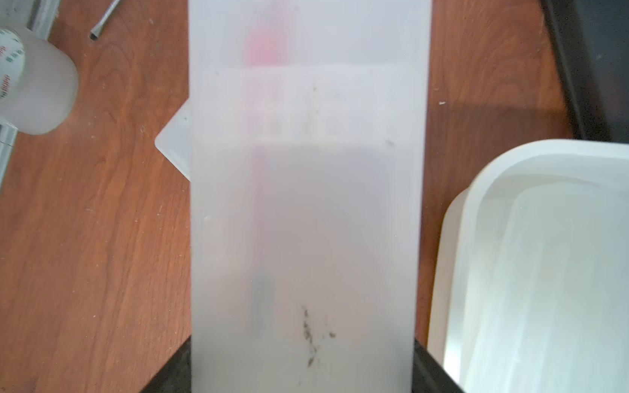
Comparing how far point (111, 222) and point (33, 18) are from the camera, the nearer is point (111, 222).
The range from the camera to point (116, 294) is 9 in.
The vector from point (179, 275) to point (35, 199) has a length of 7 in.
Point (591, 9) appears at a camera distance of 9 in.
